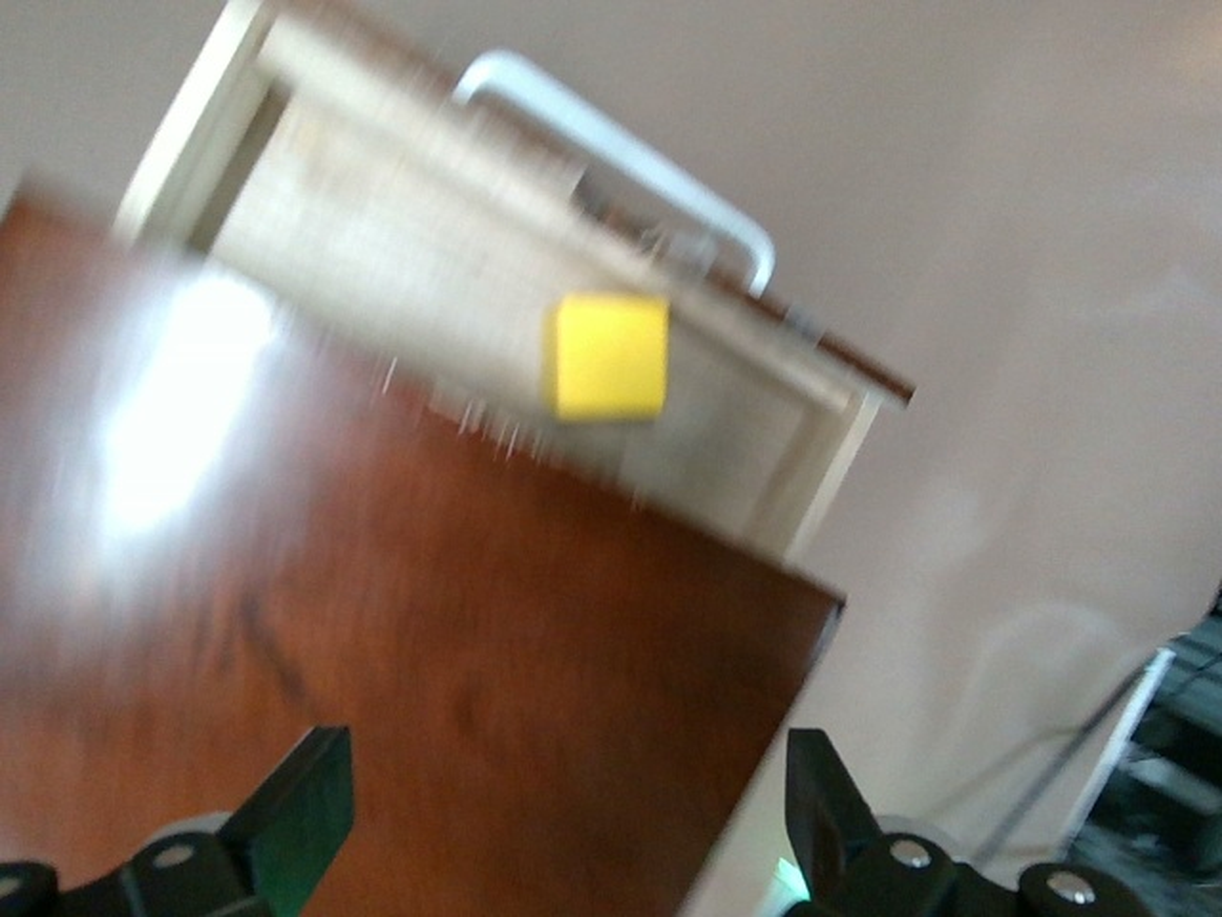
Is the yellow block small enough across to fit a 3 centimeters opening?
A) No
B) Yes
A
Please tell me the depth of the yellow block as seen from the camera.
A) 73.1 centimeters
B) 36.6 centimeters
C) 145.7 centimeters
B
